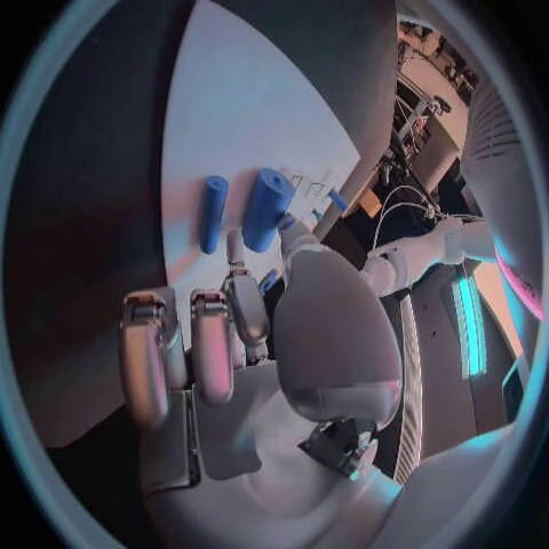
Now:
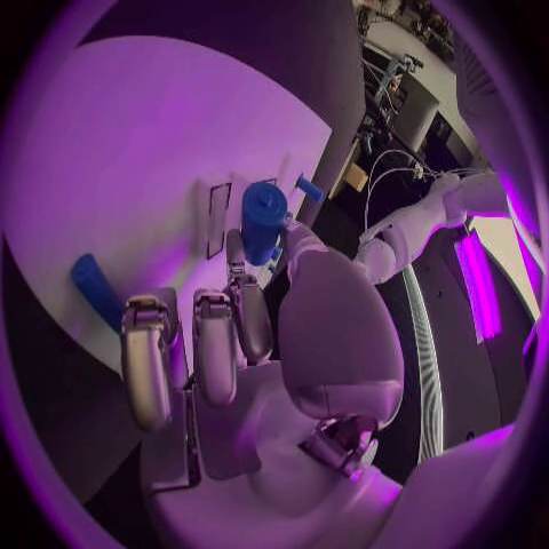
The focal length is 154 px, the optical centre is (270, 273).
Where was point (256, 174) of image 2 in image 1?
[310, 176]
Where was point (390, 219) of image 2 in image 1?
[396, 243]
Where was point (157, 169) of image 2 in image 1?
[271, 146]
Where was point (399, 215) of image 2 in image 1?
[404, 242]
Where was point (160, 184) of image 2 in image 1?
[268, 157]
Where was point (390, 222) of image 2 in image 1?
[395, 246]
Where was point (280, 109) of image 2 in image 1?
[335, 136]
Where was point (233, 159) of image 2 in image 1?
[303, 160]
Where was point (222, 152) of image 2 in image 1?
[300, 153]
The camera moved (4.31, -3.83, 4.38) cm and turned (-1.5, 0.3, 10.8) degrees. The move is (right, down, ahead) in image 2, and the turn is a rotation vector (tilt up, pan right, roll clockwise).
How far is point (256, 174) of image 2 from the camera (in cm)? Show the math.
In image 1: (310, 176)
Lens distortion: too large to triangulate
Depth by eye ≈ 13.4 cm
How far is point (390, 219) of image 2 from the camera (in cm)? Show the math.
In image 1: (396, 243)
Lens distortion: too large to triangulate
Depth by eye ≈ 29.3 cm
